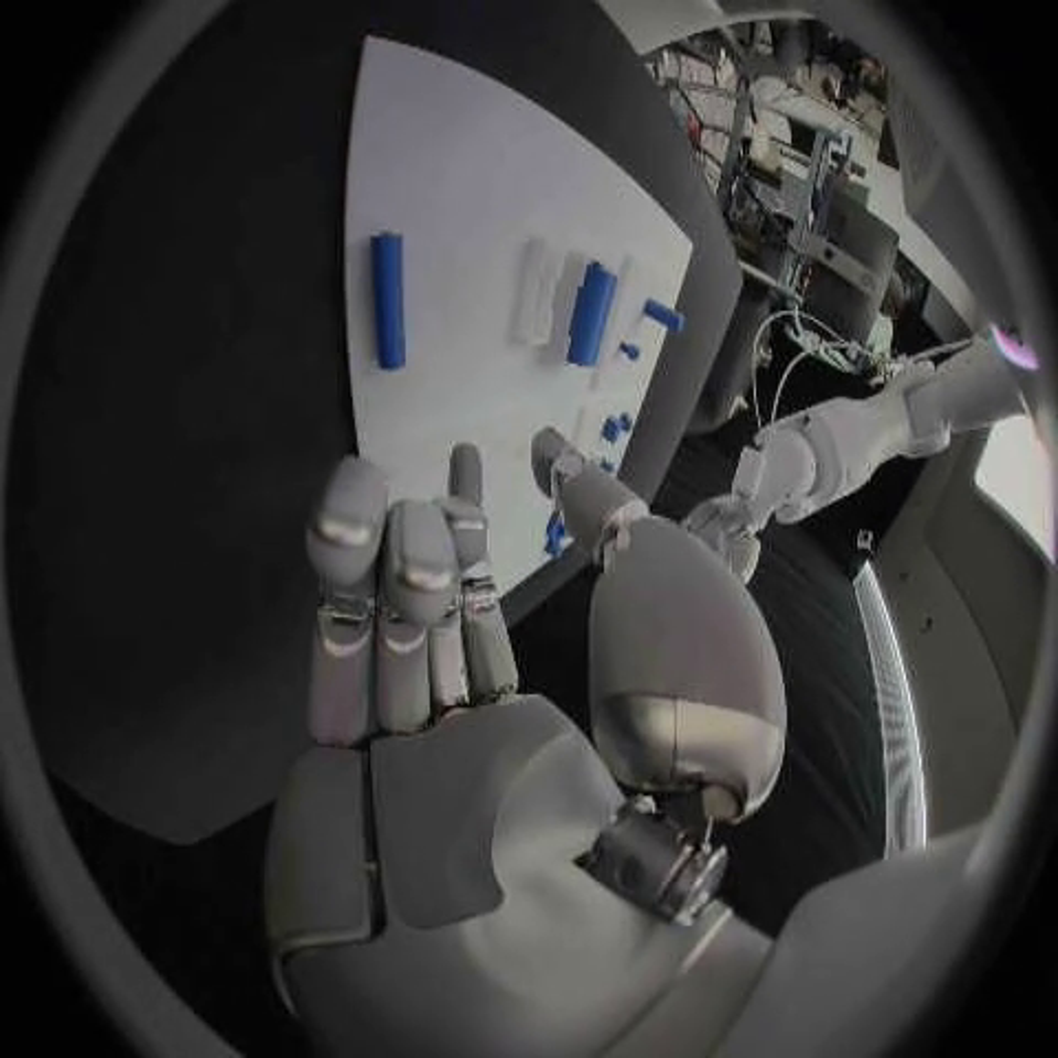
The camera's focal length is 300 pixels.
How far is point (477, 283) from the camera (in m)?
0.146
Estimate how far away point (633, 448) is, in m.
0.486
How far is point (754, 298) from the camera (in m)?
0.944
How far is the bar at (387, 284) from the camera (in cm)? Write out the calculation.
Actual size ≈ 5.0 cm
Opposite edges: (386, 232), (390, 368)
Size in the image = √((390 - 386)² + (368 - 232)²) = 136 px
Depth = focal length · actual size / size in the image = 300 · 5.0 / 136 = 11.0 cm
